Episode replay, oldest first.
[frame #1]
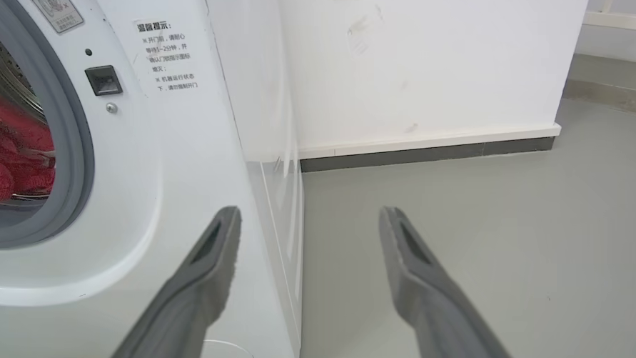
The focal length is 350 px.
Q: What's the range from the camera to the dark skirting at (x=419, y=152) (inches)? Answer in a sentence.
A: The estimated depth of the dark skirting at (x=419, y=152) from the camera is 38.4 inches.
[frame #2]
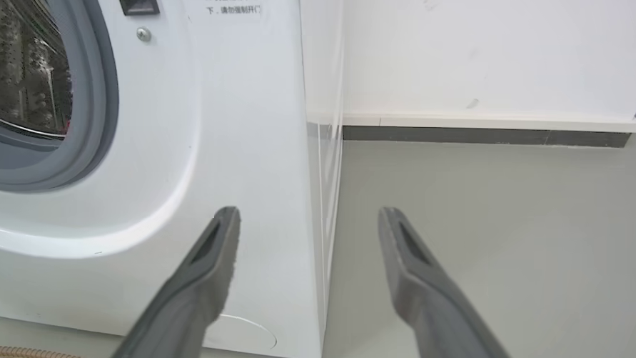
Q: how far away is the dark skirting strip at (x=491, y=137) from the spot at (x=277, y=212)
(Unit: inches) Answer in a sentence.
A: The spot at (x=277, y=212) and the dark skirting strip at (x=491, y=137) are 29.8 inches apart.
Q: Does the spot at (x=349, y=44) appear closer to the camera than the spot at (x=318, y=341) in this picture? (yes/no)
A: no
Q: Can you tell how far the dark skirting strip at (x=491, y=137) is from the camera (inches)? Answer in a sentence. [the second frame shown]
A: The camera is separated from the dark skirting strip at (x=491, y=137) by 34.6 inches.
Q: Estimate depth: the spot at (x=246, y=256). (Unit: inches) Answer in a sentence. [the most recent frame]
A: From where the picture was taken, the spot at (x=246, y=256) is about 13.0 inches away.
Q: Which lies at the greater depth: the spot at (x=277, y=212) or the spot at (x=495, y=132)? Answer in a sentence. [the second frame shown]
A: Of the spot at (x=277, y=212) and the spot at (x=495, y=132), the one sitting further away is the spot at (x=495, y=132).
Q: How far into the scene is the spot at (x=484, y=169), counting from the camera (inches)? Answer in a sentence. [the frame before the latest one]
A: The estimated depth of the spot at (x=484, y=169) from the camera is 37.0 inches.
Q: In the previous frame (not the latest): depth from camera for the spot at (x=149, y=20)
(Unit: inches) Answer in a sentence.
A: The distance from the camera to the spot at (x=149, y=20) is 9.2 inches.
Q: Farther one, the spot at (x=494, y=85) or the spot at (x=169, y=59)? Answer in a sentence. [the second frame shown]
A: Of the spot at (x=494, y=85) and the spot at (x=169, y=59), the one with the larger depth is the spot at (x=494, y=85).
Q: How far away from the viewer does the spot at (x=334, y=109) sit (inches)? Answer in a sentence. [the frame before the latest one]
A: The depth of the spot at (x=334, y=109) is 36.1 inches.
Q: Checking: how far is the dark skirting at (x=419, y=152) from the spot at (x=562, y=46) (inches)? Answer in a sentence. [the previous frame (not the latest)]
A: Measured in 3D, the distance from the dark skirting at (x=419, y=152) to the spot at (x=562, y=46) is 15.5 inches.
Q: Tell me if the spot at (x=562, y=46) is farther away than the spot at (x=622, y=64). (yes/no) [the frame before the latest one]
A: no
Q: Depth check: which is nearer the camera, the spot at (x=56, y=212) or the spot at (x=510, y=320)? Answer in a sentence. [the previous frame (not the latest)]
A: Of the spot at (x=56, y=212) and the spot at (x=510, y=320), the shallower in depth is the spot at (x=56, y=212).
